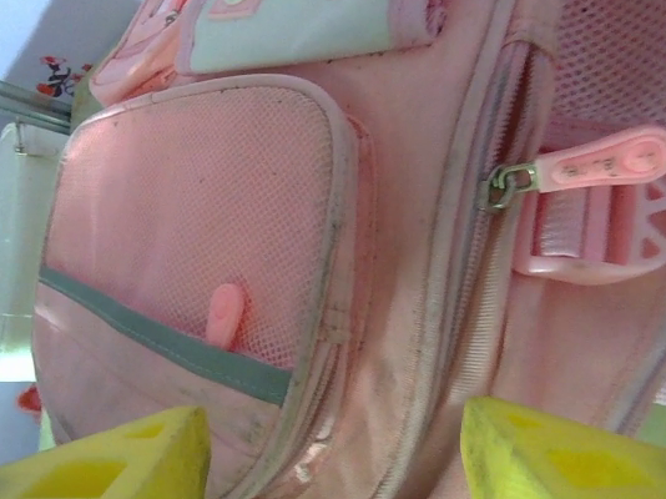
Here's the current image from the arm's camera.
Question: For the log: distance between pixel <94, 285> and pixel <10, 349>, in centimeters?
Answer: 27.8

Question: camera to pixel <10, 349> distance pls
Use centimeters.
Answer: 42.5

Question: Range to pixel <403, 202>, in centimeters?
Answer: 13.6

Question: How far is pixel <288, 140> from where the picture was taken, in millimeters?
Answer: 147

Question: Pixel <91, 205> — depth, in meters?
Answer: 0.241

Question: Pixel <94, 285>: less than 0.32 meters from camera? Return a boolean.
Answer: True

